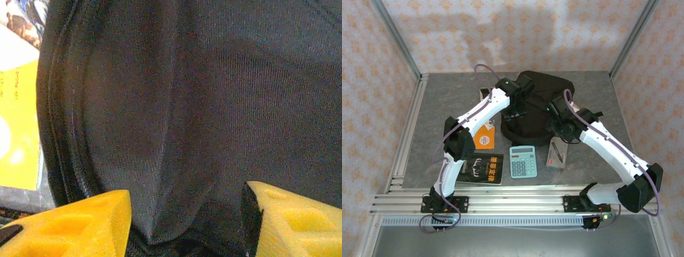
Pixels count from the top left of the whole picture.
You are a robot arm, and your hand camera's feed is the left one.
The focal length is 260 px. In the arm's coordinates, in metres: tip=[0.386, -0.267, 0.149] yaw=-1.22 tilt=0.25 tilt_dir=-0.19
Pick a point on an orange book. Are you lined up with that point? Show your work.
Orange book: at (4, 133)
Going straight down, the gripper lands at: (170, 117)
Gap right in the image ≈ -0.135 m
Gap up in the image ≈ -0.016 m
Image right, in the arm's axes = (cos(yaw), sin(yaw)) = (cos(-1.22), sin(-1.22)) = (0.344, -0.939)
Image up, in the arm's axes = (-sin(yaw), cos(yaw)) = (0.939, 0.344)
Move = gap right × image right + gap up × image up = -0.135 × (0.344, -0.939) + (-0.016) × (0.939, 0.344) = (-0.061, 0.121) m
New position = tip + move = (0.386, -0.267) + (-0.061, 0.121) = (0.325, -0.146) m
Distance to move = √((-0.061)² + 0.121²) = 0.136 m
Lined up (within 0.02 m)? 0.136 ≥ 0.02, so no
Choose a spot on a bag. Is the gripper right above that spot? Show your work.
Bag: at (238, 74)
Going straight down, the gripper lands at: (170, 117)
Gap right in the image ≈ 0.049 m
Gap up in the image ≈ 0.030 m
Image right, in the arm's axes = (cos(yaw), sin(yaw)) = (cos(-1.22), sin(-1.22)) = (0.344, -0.939)
Image up, in the arm's axes = (-sin(yaw), cos(yaw)) = (0.939, 0.344)
Move = gap right × image right + gap up × image up = 0.049 × (0.344, -0.939) + 0.030 × (0.939, 0.344) = (0.045, -0.036) m
New position = tip + move = (0.386, -0.267) + (0.045, -0.036) = (0.431, -0.303) m
Distance to move = √(0.045² + (-0.036)²) = 0.058 m
Lined up (within 0.02 m)? 0.058 ≥ 0.02, so no
